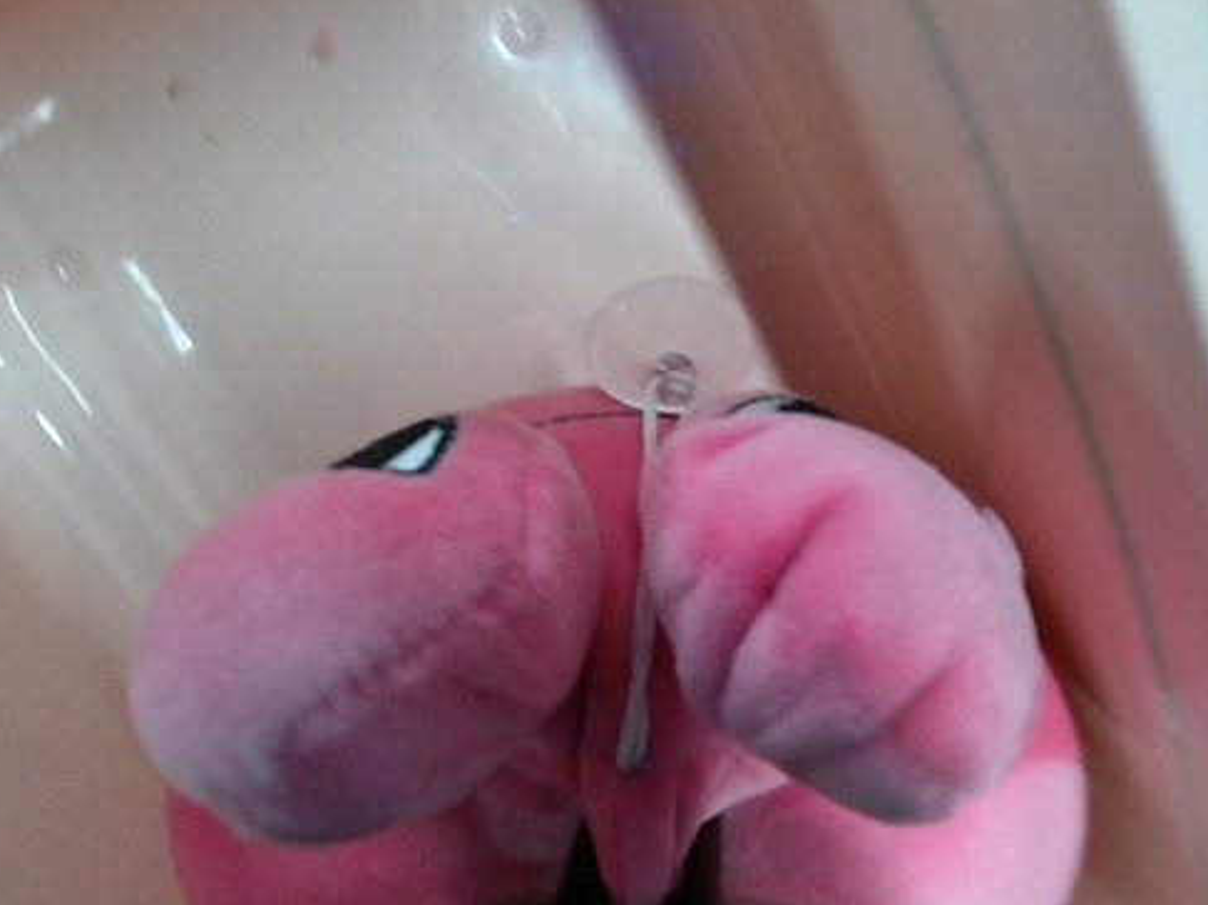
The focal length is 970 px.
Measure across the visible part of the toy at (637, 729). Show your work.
Real span ≈ 14.0 cm
Opposite edges: (180, 875), (1025, 606)
Span in pixels = √((1025 - 180)² + (875 - 606)²) = 887 px
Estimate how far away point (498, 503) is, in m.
0.142
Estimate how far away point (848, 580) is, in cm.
14.1
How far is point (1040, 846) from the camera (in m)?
0.176
